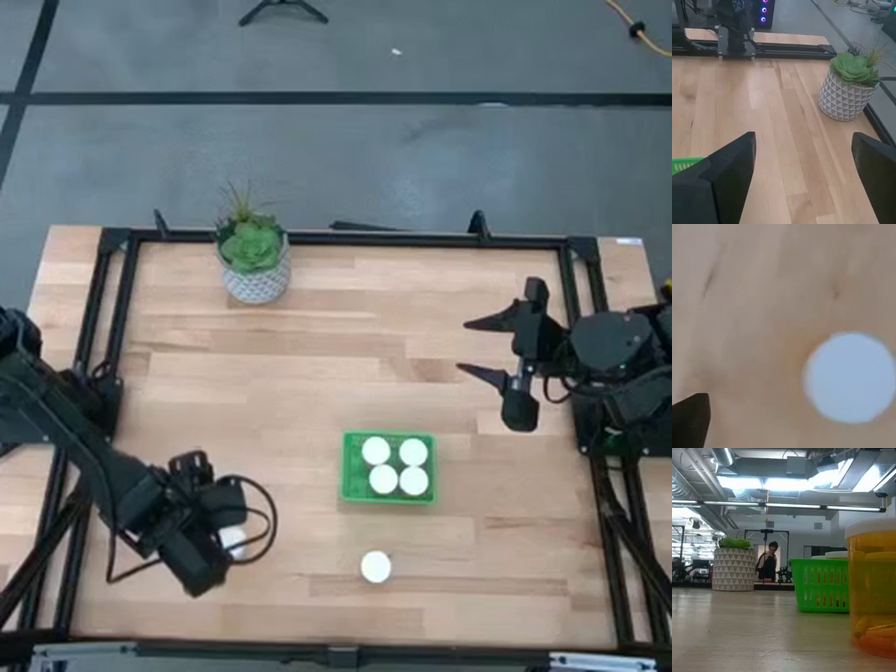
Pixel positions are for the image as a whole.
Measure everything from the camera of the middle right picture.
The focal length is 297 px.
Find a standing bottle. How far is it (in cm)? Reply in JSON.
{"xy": [852, 376], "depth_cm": 14.8}
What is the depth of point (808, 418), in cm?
21.6
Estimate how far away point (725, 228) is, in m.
0.210
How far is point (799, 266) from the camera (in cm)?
21.1
